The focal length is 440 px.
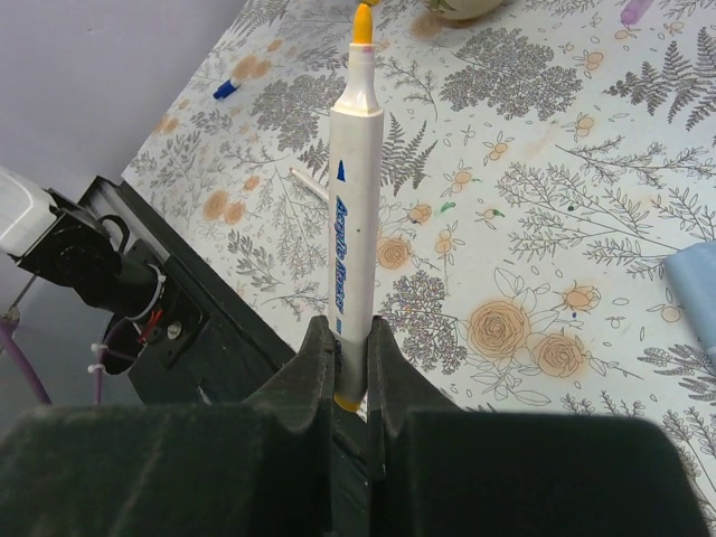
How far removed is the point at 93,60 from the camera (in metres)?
0.613

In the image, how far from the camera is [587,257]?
282mm

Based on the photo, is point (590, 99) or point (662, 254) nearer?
point (662, 254)

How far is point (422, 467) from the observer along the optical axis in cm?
3.4

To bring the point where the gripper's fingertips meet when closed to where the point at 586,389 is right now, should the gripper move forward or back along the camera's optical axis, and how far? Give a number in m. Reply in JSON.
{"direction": "forward", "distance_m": 0.106}

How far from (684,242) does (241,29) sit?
639 millimetres

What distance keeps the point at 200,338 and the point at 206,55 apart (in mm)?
498

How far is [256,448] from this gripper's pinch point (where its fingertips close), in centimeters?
11.4

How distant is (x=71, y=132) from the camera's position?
639 mm

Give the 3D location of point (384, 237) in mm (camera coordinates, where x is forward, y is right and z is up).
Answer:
(370, 22, 30)

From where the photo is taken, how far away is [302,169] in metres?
0.458

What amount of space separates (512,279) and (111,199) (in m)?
0.609

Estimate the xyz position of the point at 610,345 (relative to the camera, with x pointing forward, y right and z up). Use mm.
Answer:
(257, 148, -42)

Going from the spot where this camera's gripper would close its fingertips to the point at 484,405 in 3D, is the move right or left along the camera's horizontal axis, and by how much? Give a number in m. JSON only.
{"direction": "right", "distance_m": 0.082}

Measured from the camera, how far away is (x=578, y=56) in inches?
13.38

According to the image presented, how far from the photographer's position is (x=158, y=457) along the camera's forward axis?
3.3cm

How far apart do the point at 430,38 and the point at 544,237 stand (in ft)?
0.831

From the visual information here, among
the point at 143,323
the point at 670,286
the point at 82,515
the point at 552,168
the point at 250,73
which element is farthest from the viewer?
the point at 250,73

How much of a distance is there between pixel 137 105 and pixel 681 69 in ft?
2.266

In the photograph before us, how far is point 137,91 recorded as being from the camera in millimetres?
666

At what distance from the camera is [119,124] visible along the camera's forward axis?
673mm

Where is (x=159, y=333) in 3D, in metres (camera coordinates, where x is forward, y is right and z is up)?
(0.471, -0.214, -0.065)

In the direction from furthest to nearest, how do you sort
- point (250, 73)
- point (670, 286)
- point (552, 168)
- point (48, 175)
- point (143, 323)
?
point (48, 175) → point (250, 73) → point (143, 323) → point (552, 168) → point (670, 286)

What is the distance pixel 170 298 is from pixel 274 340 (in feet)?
0.525

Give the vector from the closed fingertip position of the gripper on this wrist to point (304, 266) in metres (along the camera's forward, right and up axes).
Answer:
(0.255, -0.048, 0.025)

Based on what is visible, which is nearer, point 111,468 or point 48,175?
point 111,468
